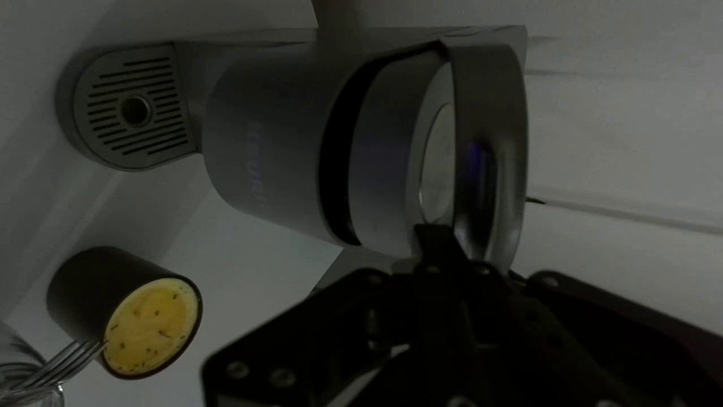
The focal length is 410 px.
nearer item, the point at (164, 302) vs the point at (245, 231):
point at (164, 302)
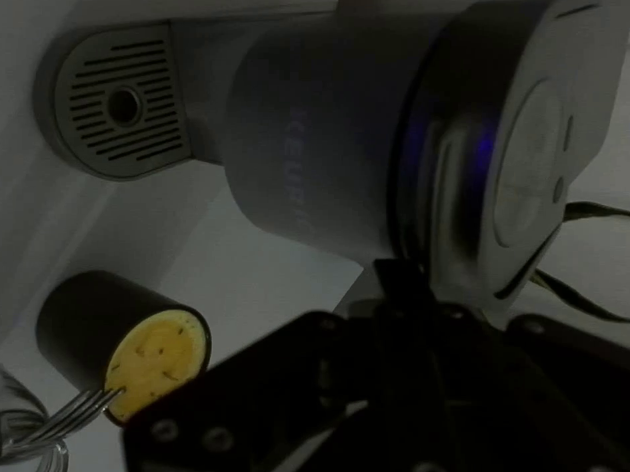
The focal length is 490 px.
nearer item, the point at (0, 190) vs the point at (221, 251):
point at (0, 190)
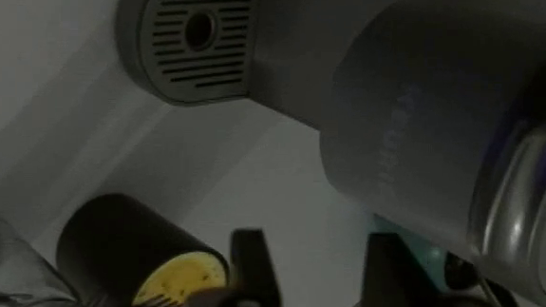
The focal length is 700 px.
nearer item, the point at (57, 56) vs the point at (315, 140):
point at (57, 56)
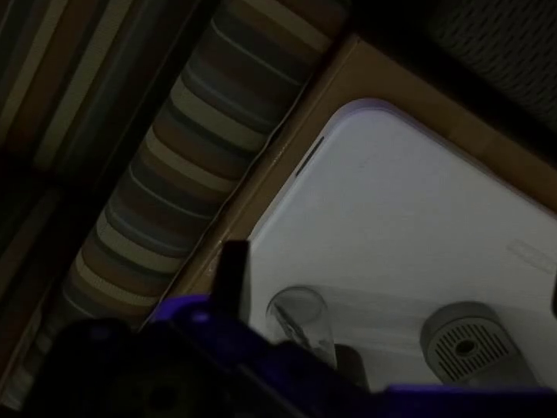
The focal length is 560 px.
nearer item, the point at (426, 339) vs the point at (142, 389):
point at (142, 389)
